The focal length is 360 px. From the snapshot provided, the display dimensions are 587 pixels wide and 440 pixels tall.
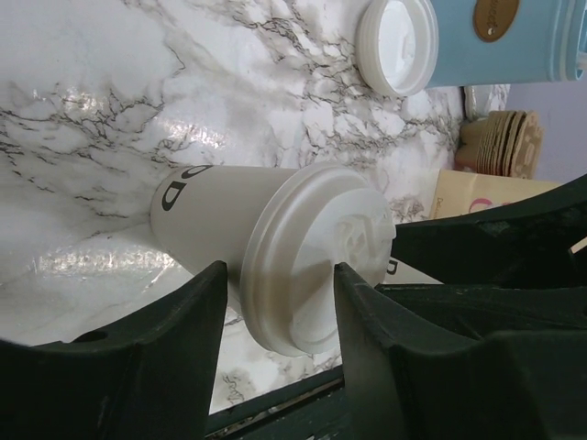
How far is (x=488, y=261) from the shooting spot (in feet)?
0.602

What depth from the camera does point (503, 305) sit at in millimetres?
131

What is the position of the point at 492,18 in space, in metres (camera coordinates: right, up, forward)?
(0.191, 0.199, 0.344)

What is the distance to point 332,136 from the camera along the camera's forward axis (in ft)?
1.098

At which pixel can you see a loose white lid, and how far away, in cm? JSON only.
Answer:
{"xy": [396, 41], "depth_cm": 34.0}

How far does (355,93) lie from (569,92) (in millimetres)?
605

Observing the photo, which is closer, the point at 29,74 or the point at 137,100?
the point at 29,74

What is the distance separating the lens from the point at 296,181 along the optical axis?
144mm

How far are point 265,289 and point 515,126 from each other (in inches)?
20.26

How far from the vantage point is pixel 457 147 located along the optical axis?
0.574 m

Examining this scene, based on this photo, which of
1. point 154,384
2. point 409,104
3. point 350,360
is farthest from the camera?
point 409,104

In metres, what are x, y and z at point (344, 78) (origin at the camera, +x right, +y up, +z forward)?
(0.045, 0.135, 0.330)

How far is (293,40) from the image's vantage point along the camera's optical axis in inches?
10.83

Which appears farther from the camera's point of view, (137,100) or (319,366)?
(319,366)

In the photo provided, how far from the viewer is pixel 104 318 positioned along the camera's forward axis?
0.690 ft

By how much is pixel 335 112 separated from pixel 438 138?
0.253m

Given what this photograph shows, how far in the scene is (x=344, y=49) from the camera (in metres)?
0.322

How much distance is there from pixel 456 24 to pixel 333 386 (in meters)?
0.430
